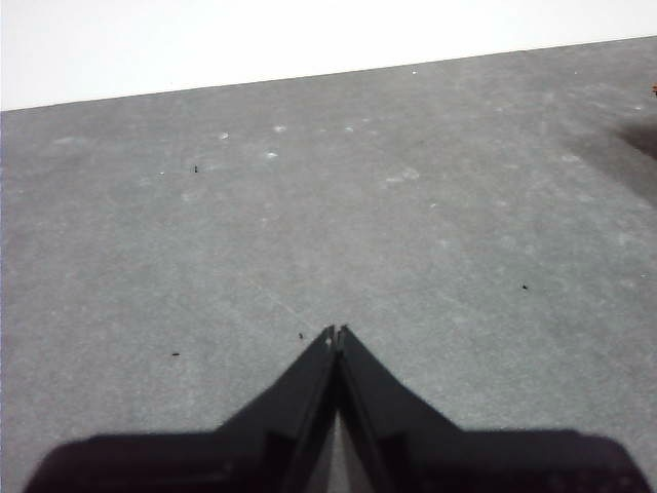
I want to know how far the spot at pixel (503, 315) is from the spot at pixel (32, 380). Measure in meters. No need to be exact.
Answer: 0.27 meters
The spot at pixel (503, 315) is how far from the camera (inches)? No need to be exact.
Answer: 11 inches
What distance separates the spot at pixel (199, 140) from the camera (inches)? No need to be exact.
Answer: 21 inches
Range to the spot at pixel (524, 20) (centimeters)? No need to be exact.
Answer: 74 centimeters
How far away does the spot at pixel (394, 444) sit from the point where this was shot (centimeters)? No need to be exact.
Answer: 6 centimeters
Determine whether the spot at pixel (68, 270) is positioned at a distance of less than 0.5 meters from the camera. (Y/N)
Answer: Y
